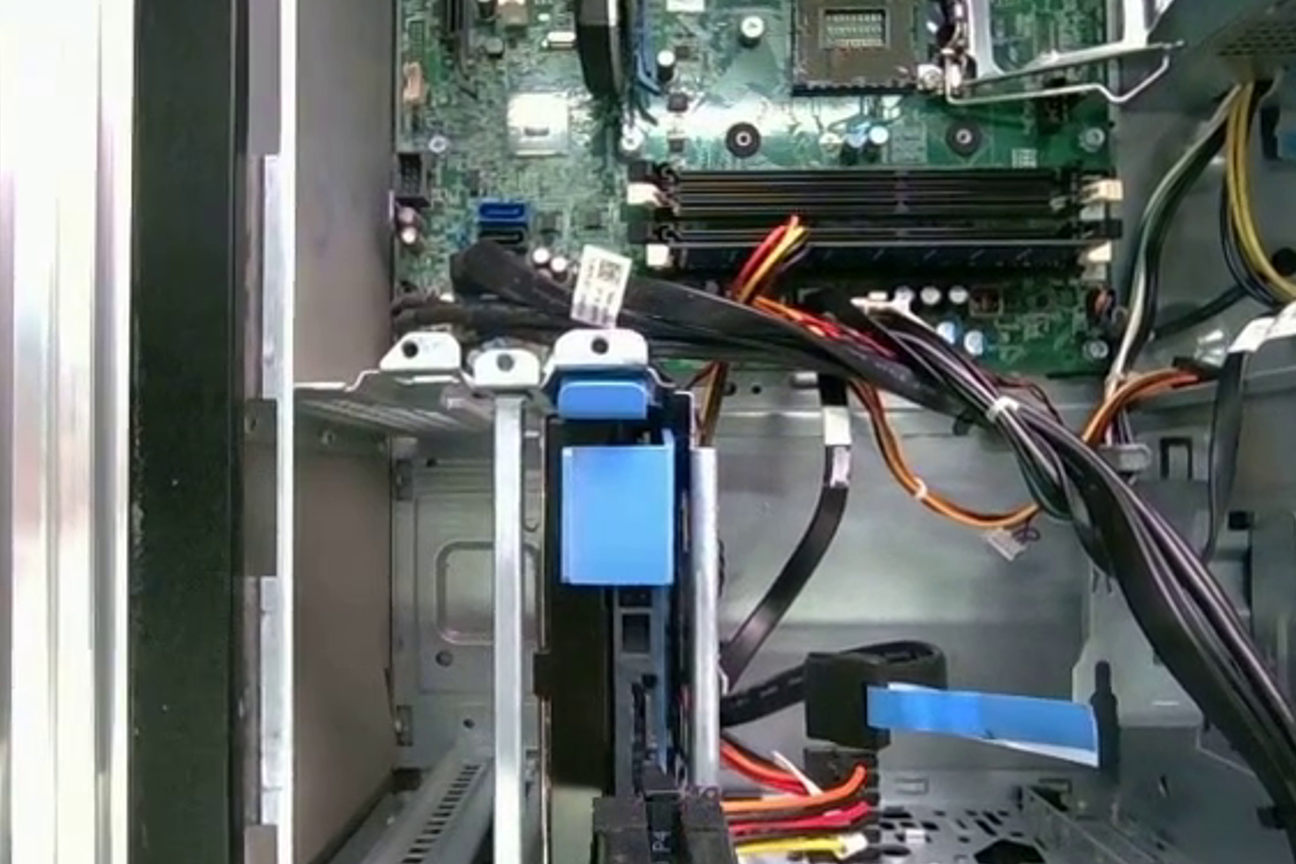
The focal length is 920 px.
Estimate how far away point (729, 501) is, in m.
0.33
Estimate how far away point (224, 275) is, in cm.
15.9
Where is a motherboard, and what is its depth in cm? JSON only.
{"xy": [646, 86], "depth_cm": 30.7}
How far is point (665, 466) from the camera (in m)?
0.17
